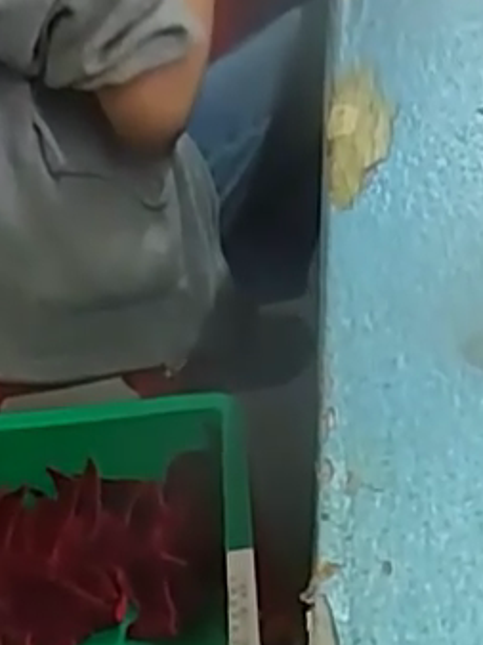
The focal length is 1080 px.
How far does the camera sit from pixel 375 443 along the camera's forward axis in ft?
1.442

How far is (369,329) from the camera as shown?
0.505 metres

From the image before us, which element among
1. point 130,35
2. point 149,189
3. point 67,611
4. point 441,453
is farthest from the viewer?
point 149,189

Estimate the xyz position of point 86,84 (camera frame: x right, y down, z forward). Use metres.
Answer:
(-0.105, -0.164, 0.793)

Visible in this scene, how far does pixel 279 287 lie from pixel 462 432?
75.6cm

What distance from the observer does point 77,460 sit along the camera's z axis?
740 mm

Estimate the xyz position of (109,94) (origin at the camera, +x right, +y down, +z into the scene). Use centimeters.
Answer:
(-9.2, -16.3, 82.0)

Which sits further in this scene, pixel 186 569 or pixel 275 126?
pixel 275 126

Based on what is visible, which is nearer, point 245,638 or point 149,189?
point 245,638

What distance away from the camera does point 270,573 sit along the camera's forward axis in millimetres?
1440

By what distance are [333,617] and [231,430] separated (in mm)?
367

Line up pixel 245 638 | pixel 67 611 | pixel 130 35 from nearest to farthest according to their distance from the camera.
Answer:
pixel 245 638, pixel 67 611, pixel 130 35

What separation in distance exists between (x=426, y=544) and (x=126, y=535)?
0.366 m

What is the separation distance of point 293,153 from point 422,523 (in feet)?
2.043

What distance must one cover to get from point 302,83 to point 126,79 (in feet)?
0.710

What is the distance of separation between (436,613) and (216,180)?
0.671 m

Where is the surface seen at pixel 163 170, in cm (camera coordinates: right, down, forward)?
(-6.1, -12.0, 89.9)

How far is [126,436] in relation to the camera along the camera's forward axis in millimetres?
738

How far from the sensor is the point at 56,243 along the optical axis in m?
0.889

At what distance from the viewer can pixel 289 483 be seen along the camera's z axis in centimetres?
139.9

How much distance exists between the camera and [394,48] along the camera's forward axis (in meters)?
0.787

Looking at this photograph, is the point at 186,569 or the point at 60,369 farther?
the point at 60,369

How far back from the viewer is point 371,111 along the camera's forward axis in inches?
26.93
